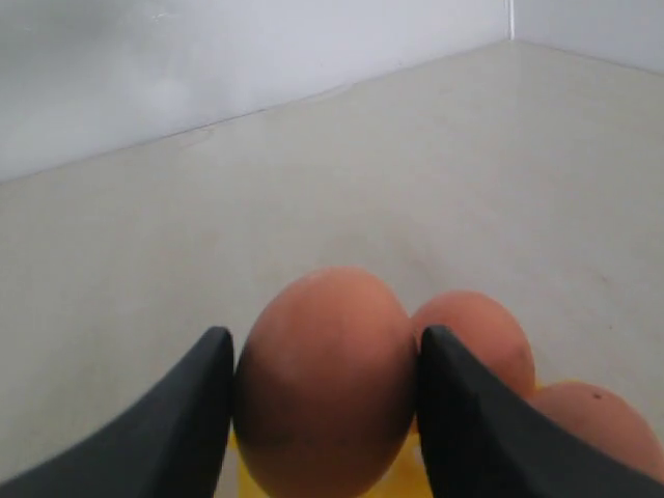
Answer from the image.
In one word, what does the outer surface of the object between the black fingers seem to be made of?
Eggshell
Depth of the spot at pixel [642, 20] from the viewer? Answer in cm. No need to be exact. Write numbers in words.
Forty-seven centimetres
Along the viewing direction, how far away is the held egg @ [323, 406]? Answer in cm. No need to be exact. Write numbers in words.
Ten centimetres
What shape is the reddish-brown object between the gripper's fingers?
It is a rounded oval, like an egg.
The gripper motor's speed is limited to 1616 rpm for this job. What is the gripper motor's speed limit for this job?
1616 rpm
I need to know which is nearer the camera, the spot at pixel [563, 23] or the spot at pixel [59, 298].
The spot at pixel [59, 298]
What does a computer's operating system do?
It manages the computer's hardware and lets other programs run.
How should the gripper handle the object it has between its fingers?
Gently, without squeezing hard
